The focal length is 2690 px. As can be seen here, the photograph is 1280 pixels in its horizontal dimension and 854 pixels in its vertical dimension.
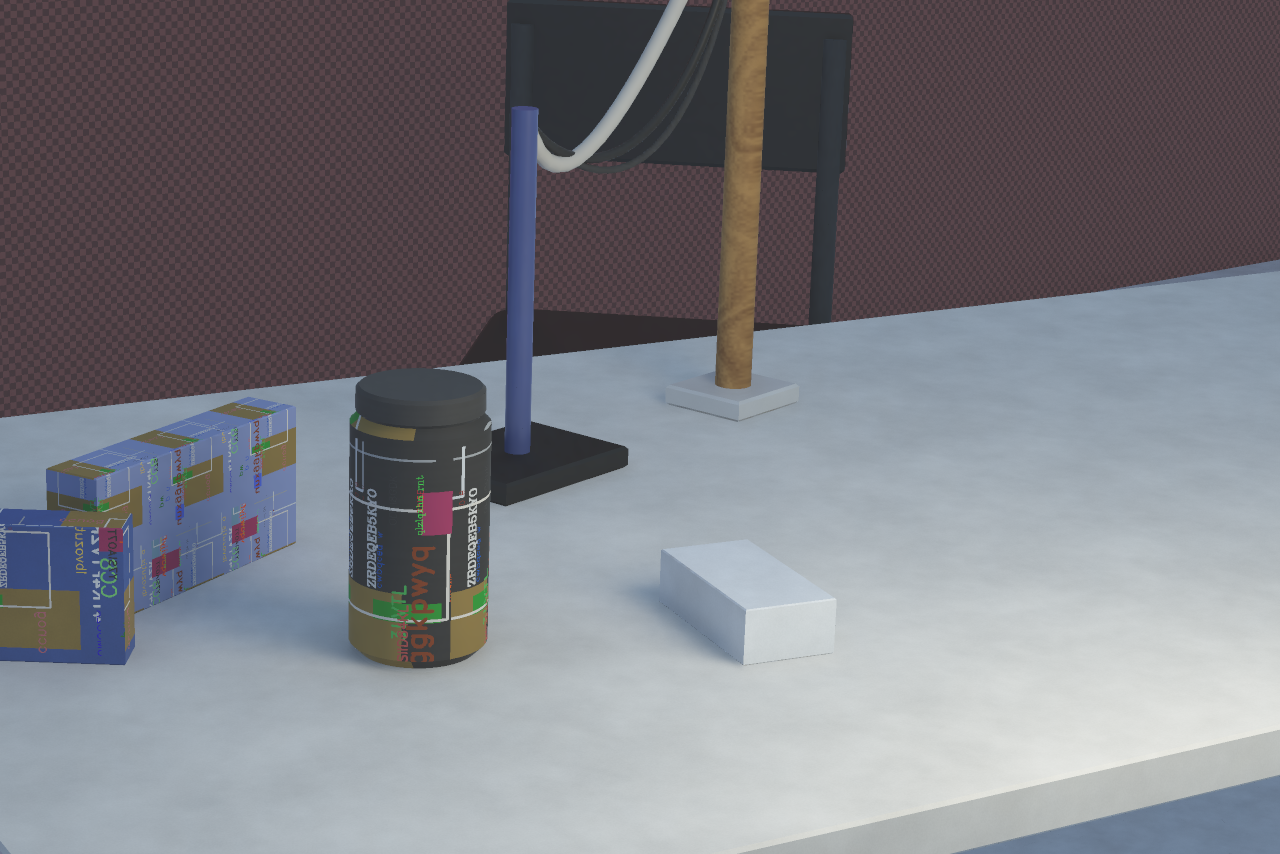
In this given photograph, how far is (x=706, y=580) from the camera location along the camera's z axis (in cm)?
148.4

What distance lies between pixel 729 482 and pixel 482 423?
382 mm

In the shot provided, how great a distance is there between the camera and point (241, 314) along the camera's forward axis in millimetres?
4307

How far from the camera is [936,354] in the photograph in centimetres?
210.8

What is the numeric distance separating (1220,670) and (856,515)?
0.310 meters

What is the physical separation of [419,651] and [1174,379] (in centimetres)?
84.1

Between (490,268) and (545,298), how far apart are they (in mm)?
138

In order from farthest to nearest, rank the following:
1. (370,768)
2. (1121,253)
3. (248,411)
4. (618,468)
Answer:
(1121,253) → (618,468) → (248,411) → (370,768)

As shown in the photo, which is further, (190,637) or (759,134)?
(759,134)

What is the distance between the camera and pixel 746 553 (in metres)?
1.531

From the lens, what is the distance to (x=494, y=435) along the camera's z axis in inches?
70.85

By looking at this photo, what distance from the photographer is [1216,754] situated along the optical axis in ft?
4.514

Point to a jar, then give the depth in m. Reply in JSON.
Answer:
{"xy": [419, 517], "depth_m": 1.401}

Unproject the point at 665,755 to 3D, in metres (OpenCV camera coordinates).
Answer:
(0.013, 0.162, 1.330)

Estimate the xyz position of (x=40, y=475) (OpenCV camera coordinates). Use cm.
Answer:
(-38.6, 3.1, 173.0)

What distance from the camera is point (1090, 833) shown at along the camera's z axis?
303.3 cm

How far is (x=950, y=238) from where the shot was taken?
17.398ft

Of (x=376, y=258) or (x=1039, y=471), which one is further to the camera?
(x=376, y=258)
